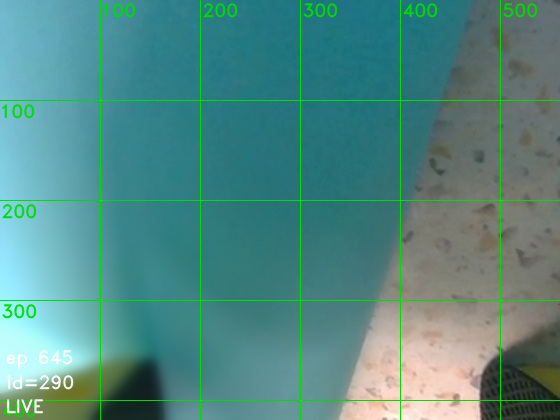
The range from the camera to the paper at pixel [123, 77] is 0.082 meters.
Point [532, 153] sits 0.073 meters from the camera.
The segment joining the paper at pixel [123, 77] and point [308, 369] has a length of 0.049 meters.
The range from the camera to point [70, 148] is 0.089 meters.
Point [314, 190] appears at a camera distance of 0.082 meters.
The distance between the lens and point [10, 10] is 0.081 meters.
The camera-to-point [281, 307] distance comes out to 0.093 meters.
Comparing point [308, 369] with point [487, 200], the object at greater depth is point [308, 369].
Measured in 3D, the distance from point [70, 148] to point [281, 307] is 0.036 meters.
